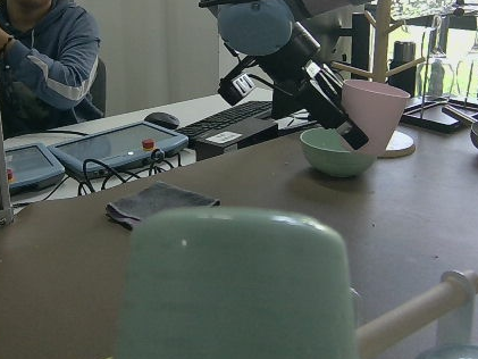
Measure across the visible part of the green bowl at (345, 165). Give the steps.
True size ≈ 12.6 cm
Edge pixels: (301, 133), (360, 173)
Size in the image = √((360 - 301)² + (173 - 133)²) = 71 px
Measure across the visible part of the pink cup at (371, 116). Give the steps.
True size ≈ 7.0 cm
Edge pixels: (341, 104), (395, 126)
Size in the image = √((395 - 341)² + (126 - 104)²) = 58 px
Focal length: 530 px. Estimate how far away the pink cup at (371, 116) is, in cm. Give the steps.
Depth = focal length × true size / size in the image = 530 × 7.0 / 58 = 64.0 cm
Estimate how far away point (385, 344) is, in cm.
25.3
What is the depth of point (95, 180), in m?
1.158
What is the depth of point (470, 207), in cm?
77.4
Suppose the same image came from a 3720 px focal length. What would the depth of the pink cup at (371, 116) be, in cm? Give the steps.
Depth = focal length × true size / size in the image = 3720 × 7.0 / 58 = 449.0 cm
